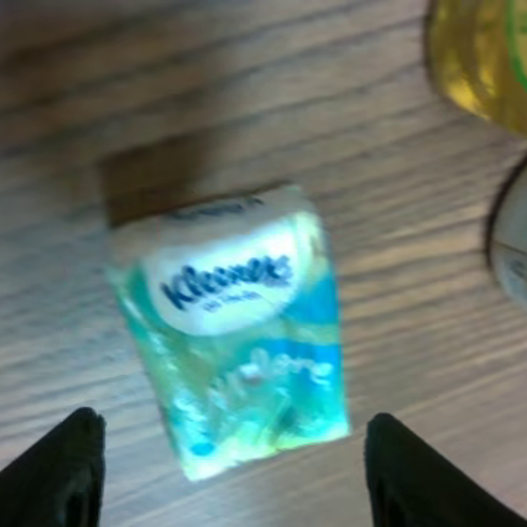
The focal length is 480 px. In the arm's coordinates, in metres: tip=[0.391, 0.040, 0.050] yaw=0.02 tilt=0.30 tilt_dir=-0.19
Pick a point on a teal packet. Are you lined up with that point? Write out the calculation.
Teal packet: pixel (223, 275)
Going straight down, the gripper lands at: (217, 359)
Error right in the image: about 0.002 m
Error up in the image: about 0.022 m
Image right, in the arm's axes = (cos(yaw), sin(yaw)) = (cos(0.02), sin(0.02)) = (1.000, 0.020)
Image up, in the arm's axes = (-sin(yaw), cos(yaw)) = (-0.020, 1.000)
Move = error right * image right + error up * image up = 0.002 * (1.000, 0.020) + 0.022 * (-0.020, 1.000) = (0.002, 0.022) m
New position = tip + move = (0.391, 0.040) + (0.002, 0.022) = (0.393, 0.062) m
Length of the move = sqrt(0.002^2 + 0.022^2) = 0.022 m
Lined up (within 0.02 m)? 0.022 >= 0.02, so no
